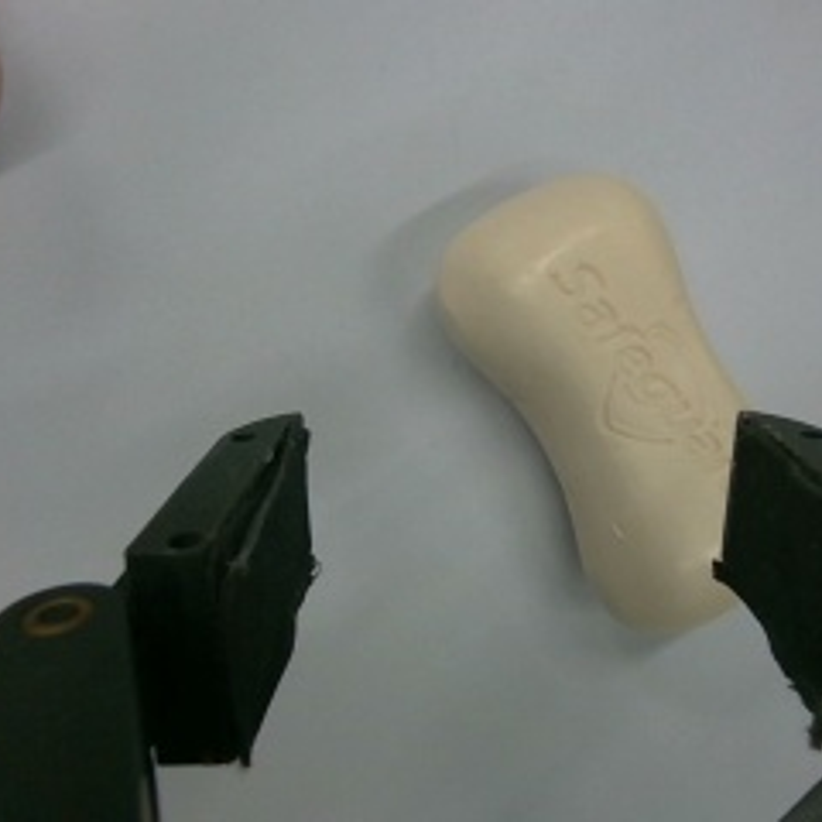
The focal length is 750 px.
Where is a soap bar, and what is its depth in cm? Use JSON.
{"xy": [607, 385], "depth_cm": 14.3}
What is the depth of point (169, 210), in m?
0.155
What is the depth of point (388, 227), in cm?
16.5
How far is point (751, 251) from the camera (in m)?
0.186
